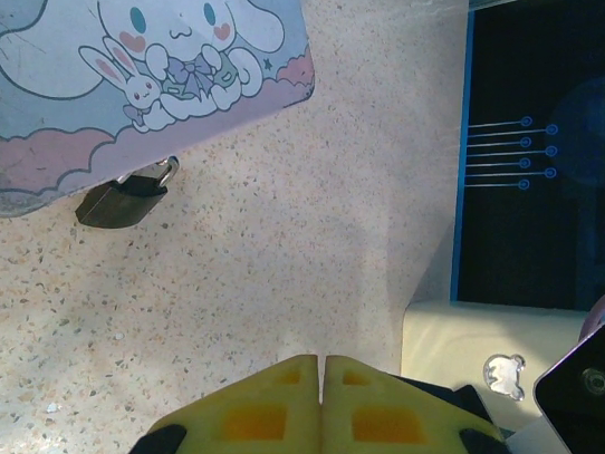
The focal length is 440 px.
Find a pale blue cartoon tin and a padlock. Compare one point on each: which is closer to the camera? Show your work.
Pale blue cartoon tin: pixel (126, 44), depth ≈ 14.1 cm
Padlock: pixel (121, 202), depth ≈ 19.5 cm
Depths: 14.1 < 19.5
Answer: pale blue cartoon tin
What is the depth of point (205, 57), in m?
0.17
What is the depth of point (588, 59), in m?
0.69
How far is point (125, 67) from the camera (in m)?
0.14
